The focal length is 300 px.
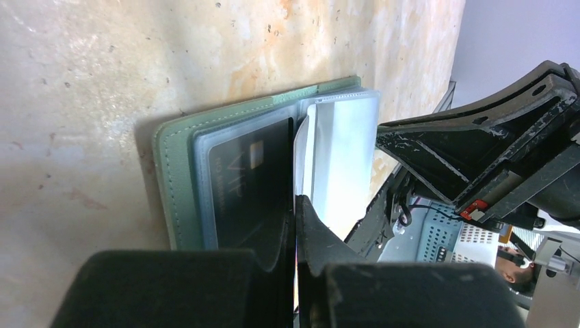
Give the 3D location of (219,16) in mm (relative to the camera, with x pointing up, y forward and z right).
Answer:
(52, 103, -26)

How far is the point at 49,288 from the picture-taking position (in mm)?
79

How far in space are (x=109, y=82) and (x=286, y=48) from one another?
80 millimetres

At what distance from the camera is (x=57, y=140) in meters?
0.073

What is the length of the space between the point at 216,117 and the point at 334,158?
0.317 feet

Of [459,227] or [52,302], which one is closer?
[52,302]

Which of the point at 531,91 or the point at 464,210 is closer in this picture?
the point at 531,91

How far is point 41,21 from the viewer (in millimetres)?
65

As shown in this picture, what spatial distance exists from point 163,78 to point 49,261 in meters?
0.060

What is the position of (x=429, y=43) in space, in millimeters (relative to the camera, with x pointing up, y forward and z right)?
(150, 365, 167)

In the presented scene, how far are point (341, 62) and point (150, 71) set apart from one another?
0.128m

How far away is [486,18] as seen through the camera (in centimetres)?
54.0

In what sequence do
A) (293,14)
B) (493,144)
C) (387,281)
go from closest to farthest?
(387,281)
(293,14)
(493,144)

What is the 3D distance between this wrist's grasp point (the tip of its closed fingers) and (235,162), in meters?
0.043

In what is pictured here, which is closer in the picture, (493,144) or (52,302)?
(52,302)

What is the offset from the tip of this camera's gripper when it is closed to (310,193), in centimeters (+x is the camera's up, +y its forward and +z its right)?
(0.2, 3.3, 0.9)

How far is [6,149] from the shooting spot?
6.5 centimetres

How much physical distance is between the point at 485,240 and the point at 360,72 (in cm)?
66.9

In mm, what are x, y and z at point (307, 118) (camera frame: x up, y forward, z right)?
(24, 156, 7)

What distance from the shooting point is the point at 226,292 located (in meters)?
0.031

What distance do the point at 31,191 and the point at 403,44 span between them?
0.963 ft

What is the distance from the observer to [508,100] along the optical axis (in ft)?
0.633

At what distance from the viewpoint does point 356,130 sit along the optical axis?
0.635ft

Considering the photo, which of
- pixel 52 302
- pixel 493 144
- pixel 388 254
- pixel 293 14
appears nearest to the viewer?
pixel 52 302

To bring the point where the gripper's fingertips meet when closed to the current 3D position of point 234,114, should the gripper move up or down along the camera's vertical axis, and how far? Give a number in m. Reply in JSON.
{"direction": "up", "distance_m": 0.039}

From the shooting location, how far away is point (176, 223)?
10.4 centimetres

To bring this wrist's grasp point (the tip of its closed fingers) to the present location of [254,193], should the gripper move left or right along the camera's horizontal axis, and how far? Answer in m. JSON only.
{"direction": "left", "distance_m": 0.018}
